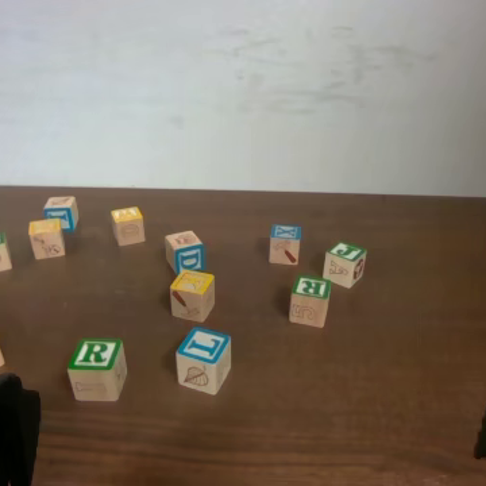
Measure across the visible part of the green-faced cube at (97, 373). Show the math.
Physical span ≈ 4.2 cm
Endpoints: (97, 339), (97, 400)
Span in the image = 400 − 339 = 61 px
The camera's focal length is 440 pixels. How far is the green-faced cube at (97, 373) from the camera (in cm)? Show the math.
Distance from the camera = focal length × physical span ÷ span in the image = 440 × 4.2 ÷ 61 = 30.3 cm
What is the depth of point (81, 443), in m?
0.281
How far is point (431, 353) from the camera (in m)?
0.361
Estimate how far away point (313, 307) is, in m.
0.380
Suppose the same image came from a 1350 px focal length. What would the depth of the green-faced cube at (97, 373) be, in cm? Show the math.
Distance from the camera = focal length × physical span ÷ span in the image = 1350 × 4.2 ÷ 61 = 93.0 cm
